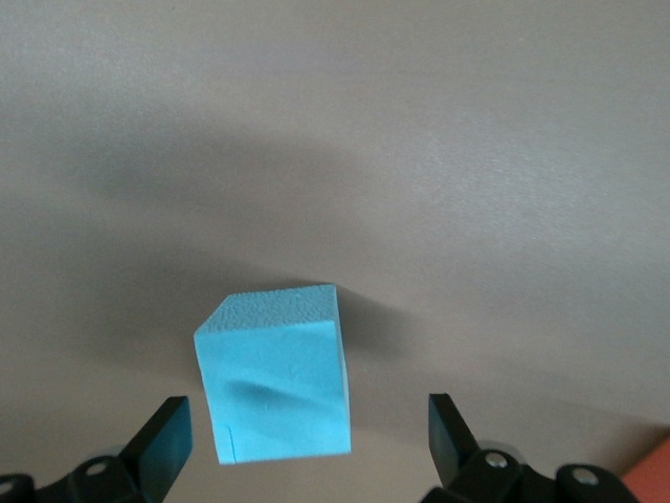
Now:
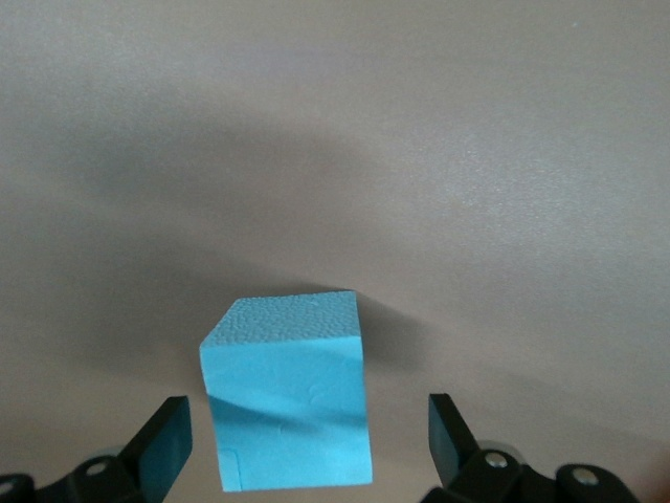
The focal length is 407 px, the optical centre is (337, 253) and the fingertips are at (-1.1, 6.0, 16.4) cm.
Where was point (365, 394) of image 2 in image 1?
[344, 374]
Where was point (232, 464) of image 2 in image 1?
[226, 438]
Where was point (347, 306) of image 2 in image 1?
[326, 297]
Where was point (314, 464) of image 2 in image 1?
[299, 436]
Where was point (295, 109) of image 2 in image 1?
[275, 122]
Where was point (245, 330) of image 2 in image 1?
[234, 320]
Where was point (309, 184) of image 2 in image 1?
[291, 189]
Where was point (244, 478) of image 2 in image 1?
[237, 451]
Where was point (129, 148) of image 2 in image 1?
[127, 161]
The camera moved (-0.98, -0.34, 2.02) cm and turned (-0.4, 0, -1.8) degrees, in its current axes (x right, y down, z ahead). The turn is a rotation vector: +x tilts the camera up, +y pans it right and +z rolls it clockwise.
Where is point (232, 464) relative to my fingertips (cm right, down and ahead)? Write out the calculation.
In image 1: (226, 438)
Lens distortion: small
Corrected for the turn = (226, 438) rotated by (0.4, 0, 1.8) degrees = (221, 431)
Shift in y = 431 - 464 = -33 px
Pixels from centre = 431 - 253 = 178 px
Depth = (focal length * move down - pixels from centre * move ahead) / shift = (407 * (-0.34) - 178 * 2.02) / (-33) = (-138.38 - 359.56) / (-33) = -497.94 / (-33) = 15.1 cm
Right of the camera = (x - centre x) * depth / focal length = (232 - 337) * 15.1 / 407 = -3.9 cm
Down from the camera = (y - centre y) * depth / focal length = (464 - 253) * 15.1 / 407 = 7.8 cm
From the fingertips = (right, down, depth) - fingertips = (-3.9, 7.8, 15.1) - (-1.1, 6.0, 16.4) = (-2.8, 1.8, -1.3) cm
Between the fingers? maybe
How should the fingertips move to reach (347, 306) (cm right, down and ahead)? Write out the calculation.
In image 1: (326, 297)
Lens distortion: small
Corrected for the turn = (326, 297) rotated by (0.4, 0, 1.8) degrees = (325, 294)
Shift in x = 325 - 347 = -22 px
Pixels from centre = 325 - 337 = -12 px
Depth = (focal length * move right - pixels from centre * move ahead) / shift = (407 * (-0.98) - (-12) * 2.02) / (-22) = (-398.86 - (-24.24)) / (-22) = -374.62 / (-22) = 17.0 cm
Right of the camera = (x - centre x) * depth / focal length = (347 - 337) * 17.0 / 407 = 0.4 cm
Down from the camera = (y - centre y) * depth / focal length = (306 - 253) * 17.0 / 407 = 2.2 cm
From the fingertips = (right, down, depth) - fingertips = (0.4, 2.2, 17.0) - (-1.1, 6.0, 16.4) = (1.5, -3.8, 0.6) cm
Between the fingers? no
